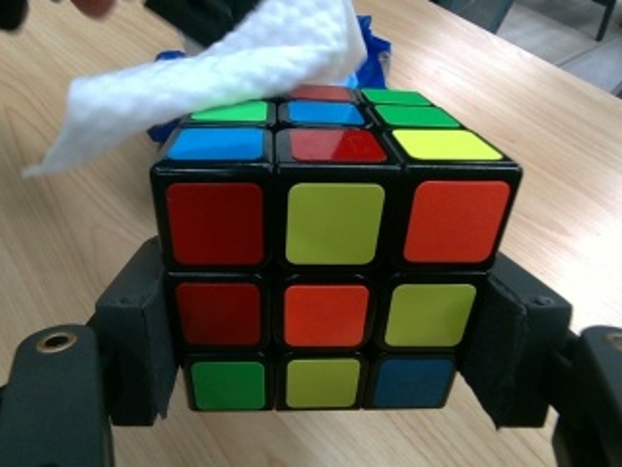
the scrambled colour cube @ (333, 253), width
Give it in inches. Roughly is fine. 2
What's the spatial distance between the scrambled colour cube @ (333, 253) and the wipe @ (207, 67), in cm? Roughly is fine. 7
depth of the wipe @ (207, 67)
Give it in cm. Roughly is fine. 11
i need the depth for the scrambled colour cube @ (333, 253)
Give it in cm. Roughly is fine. 7
